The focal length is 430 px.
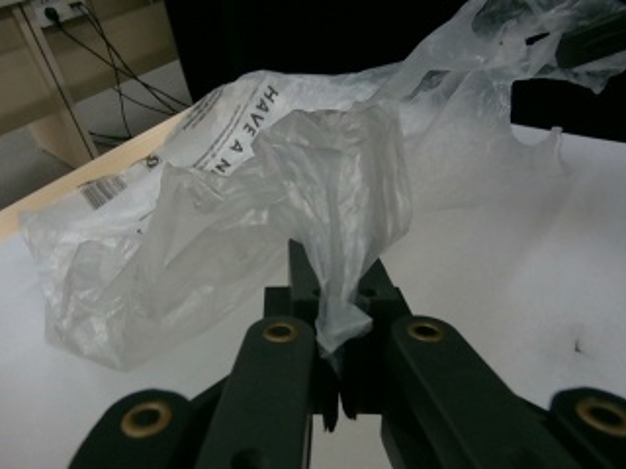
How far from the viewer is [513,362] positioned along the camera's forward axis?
266mm

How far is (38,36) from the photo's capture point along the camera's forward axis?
1363 millimetres

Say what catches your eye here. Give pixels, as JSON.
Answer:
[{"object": "bag", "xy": [249, 196]}, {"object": "film", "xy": [337, 323]}]

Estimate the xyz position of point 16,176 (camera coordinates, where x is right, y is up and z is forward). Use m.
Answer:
(-1.350, 0.263, 1.851)

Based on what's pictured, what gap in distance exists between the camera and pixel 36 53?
1.386 metres

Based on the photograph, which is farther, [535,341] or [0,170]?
[0,170]

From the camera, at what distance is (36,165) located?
1.922 m

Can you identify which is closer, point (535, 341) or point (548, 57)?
point (535, 341)

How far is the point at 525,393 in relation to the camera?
9.87 inches

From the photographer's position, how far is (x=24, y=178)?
1837mm

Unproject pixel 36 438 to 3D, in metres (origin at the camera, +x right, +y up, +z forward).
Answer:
(-0.168, -0.124, 0.246)

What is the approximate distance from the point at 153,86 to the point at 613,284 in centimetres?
176.7

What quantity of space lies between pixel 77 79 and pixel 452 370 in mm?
1803

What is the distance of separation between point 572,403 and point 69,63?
179.4cm

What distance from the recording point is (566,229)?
0.350 metres

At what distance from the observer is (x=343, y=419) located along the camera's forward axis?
0.245 metres

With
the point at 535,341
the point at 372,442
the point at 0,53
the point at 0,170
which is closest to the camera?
the point at 372,442

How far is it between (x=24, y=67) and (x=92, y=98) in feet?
1.114
